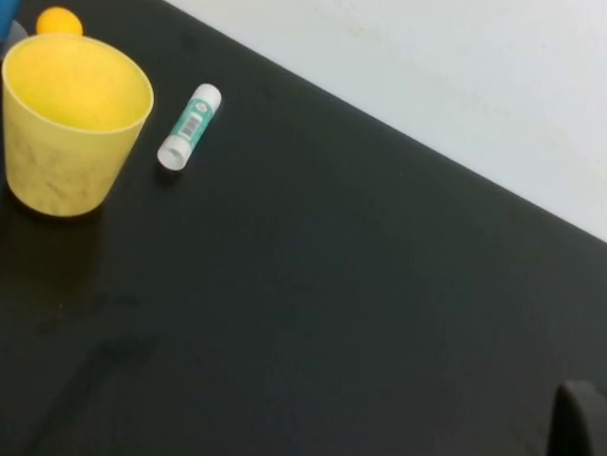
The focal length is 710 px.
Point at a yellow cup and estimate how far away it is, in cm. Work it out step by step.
Pixel: (78, 101)
Edges: (78, 36), (78, 214)
Span in pixels = 214 - 36 = 178 px
True span ≈ 10.6 cm
Depth = focal length × true span / span in pixels = 710 × 10.6 / 178 = 42.3 cm
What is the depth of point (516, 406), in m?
0.502
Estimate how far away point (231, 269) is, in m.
0.468
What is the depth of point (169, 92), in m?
0.557
